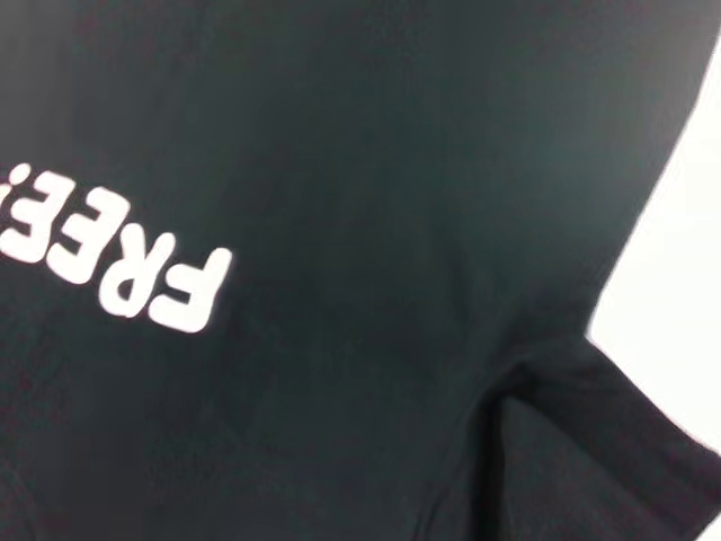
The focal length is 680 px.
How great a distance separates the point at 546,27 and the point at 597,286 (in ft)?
0.447

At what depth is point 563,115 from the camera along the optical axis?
1.062ft

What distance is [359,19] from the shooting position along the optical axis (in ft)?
1.233

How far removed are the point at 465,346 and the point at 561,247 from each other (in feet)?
0.198

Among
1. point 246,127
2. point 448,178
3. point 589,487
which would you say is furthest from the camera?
point 246,127

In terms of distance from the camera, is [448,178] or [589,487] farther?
[448,178]

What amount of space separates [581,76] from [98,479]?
0.991 feet

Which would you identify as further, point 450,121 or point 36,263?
point 36,263

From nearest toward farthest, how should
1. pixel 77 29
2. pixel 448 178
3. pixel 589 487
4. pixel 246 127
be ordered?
pixel 589 487 → pixel 448 178 → pixel 246 127 → pixel 77 29

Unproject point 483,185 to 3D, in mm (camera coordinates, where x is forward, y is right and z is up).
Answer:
(324, 55, 41)

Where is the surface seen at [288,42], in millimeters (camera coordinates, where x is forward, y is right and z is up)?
(385, -44, 129)

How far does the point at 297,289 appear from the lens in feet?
1.097

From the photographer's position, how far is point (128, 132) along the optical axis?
0.398 metres

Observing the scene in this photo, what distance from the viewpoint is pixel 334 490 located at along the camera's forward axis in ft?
0.980

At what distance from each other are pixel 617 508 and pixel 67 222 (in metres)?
0.317

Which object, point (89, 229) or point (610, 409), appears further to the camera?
point (89, 229)

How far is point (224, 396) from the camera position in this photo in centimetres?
32.8

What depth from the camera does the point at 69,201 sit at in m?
0.394

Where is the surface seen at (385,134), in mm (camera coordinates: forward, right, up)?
(348, 9, 70)

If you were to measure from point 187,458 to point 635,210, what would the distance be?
0.233 metres

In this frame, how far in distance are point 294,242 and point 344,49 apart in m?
0.113

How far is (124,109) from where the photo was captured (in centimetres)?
40.4

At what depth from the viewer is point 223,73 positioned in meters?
0.391
